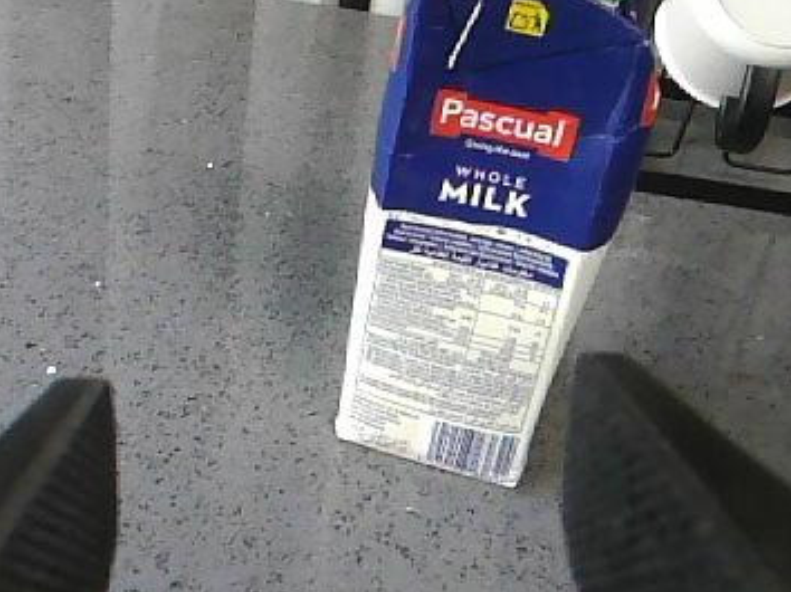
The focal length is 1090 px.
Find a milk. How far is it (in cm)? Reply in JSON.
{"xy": [521, 94], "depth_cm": 34.7}
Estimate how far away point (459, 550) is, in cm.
38.7
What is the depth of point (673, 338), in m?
0.51
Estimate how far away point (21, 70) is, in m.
0.65
